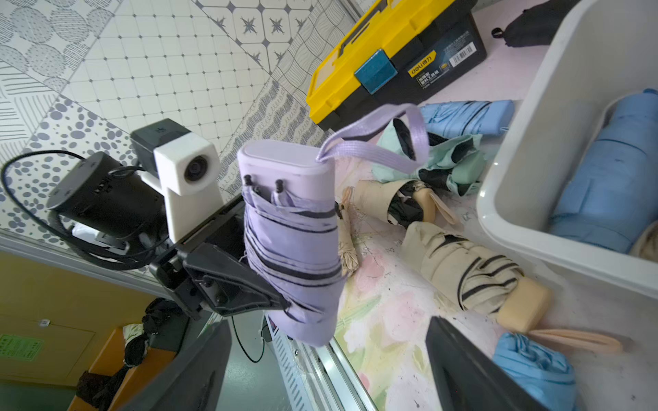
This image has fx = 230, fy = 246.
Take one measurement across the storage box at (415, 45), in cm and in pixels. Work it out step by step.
Physical span ≈ 34.3 cm
Opposite edges: (311, 80), (475, 26)
Span in the image = √((475 − 311)² + (80 − 26)²) = 173 px
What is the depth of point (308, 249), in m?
0.128
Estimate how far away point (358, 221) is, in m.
0.490
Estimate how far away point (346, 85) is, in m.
0.480
